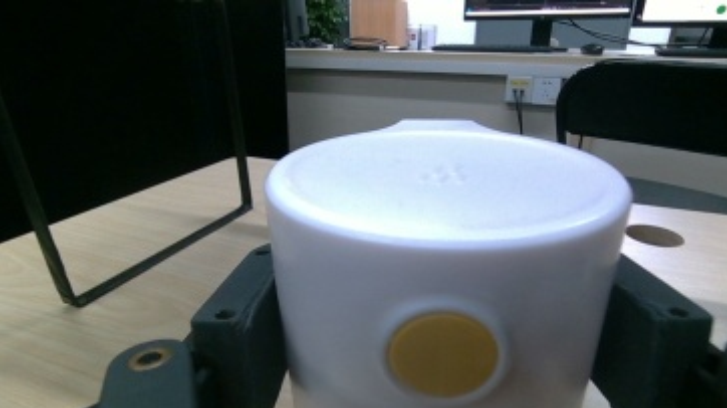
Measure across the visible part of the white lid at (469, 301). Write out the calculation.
Physical size ~ 5.4 cm
Opposite edges: (280, 301), (607, 301)
Size in pixels = 607 - 280 = 327 px
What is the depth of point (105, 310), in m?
0.322
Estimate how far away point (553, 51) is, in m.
1.502
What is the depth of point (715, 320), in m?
0.320
